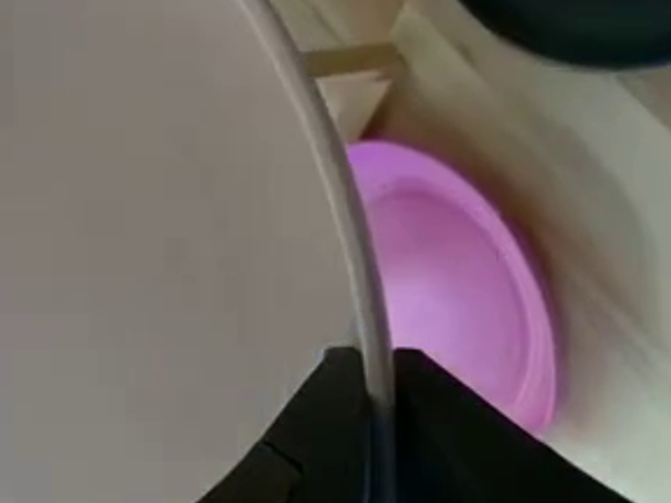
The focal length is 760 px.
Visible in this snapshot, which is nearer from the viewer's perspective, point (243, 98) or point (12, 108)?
point (243, 98)

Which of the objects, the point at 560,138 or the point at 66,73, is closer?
the point at 66,73

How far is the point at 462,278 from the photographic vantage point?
1.275 feet

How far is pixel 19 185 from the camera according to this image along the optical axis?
14.8 centimetres

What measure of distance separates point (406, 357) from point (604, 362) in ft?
0.88

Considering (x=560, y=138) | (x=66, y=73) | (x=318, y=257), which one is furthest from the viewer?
(x=560, y=138)

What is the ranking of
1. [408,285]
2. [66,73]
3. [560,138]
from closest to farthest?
[66,73]
[560,138]
[408,285]

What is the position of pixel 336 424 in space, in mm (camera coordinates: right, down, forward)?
(0, 18, 78)

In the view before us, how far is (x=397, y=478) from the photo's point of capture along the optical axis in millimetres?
91

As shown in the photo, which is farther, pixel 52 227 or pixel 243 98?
pixel 52 227

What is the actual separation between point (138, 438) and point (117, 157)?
0.05m

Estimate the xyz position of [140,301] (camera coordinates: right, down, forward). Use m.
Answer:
(-0.036, 0.009, 0.140)

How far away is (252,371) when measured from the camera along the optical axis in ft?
0.42

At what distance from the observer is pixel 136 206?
136 mm

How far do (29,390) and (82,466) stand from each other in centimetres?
2.0

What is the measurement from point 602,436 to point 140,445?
270 mm

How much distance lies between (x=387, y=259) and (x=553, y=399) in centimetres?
12.8

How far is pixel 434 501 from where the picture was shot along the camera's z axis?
77 mm

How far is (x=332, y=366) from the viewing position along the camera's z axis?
0.317 feet

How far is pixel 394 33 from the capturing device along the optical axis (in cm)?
38.6

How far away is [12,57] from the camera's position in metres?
0.14

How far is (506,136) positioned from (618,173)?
2.25 inches

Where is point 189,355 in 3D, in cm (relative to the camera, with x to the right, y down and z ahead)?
(-2.6, 1.9, 13.6)
